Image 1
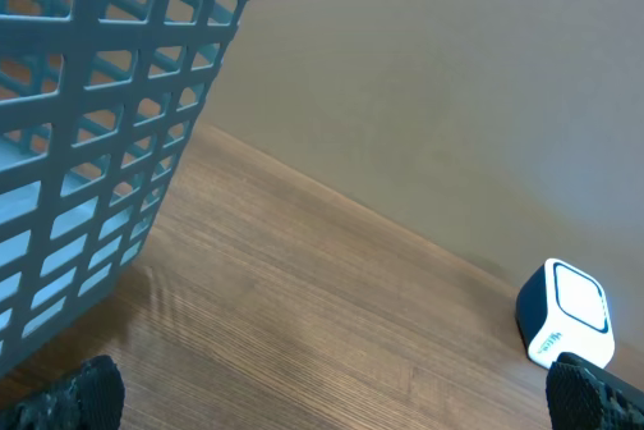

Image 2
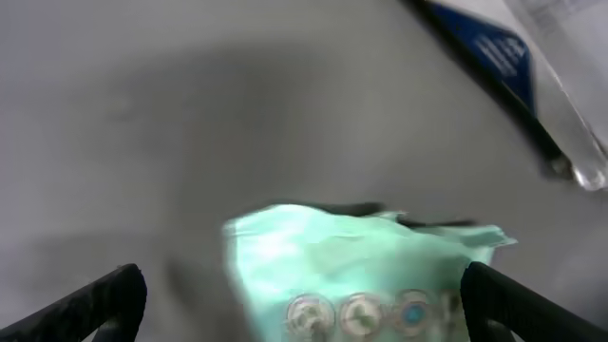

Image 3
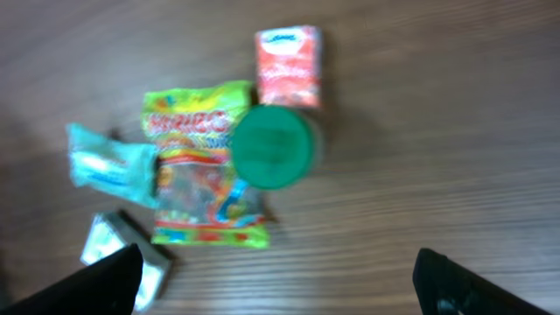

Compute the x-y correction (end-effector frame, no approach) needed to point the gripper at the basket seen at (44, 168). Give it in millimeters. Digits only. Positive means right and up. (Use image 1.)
[-100, 30]
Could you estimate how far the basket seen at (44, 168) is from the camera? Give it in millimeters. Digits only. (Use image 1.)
140
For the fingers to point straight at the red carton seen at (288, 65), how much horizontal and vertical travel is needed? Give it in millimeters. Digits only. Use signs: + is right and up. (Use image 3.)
[9, 39]
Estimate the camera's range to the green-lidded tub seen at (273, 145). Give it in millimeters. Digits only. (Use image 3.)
213
